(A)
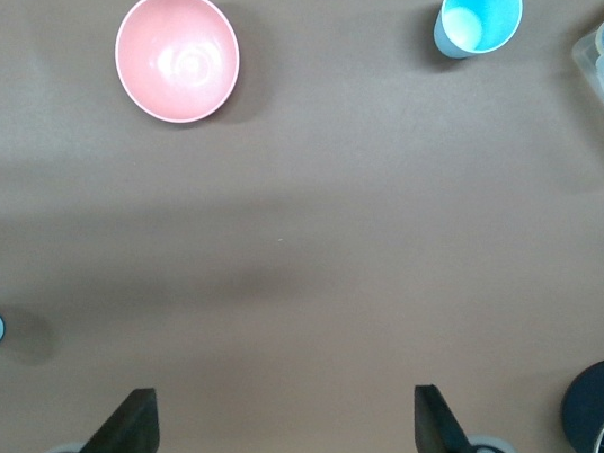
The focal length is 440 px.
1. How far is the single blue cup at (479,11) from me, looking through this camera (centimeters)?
47.2
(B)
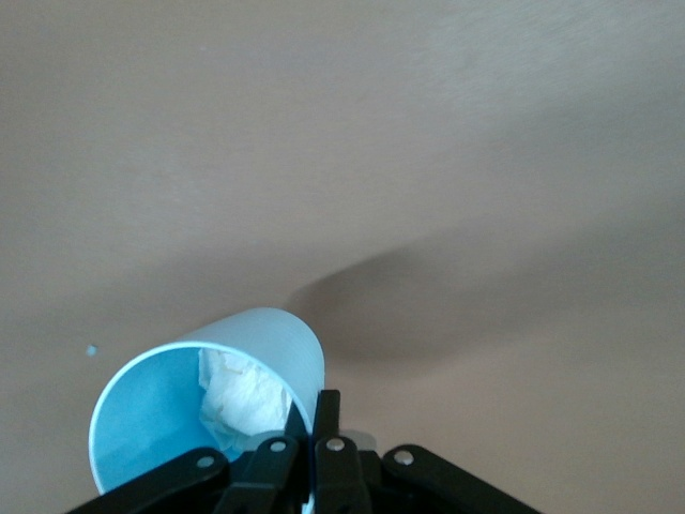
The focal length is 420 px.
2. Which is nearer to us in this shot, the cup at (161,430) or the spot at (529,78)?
cup at (161,430)
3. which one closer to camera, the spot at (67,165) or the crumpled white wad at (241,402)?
crumpled white wad at (241,402)
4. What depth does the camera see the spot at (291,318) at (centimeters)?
22.1
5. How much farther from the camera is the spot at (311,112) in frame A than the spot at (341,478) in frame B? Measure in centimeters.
42.3
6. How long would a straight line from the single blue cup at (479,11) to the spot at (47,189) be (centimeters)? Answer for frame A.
56.0
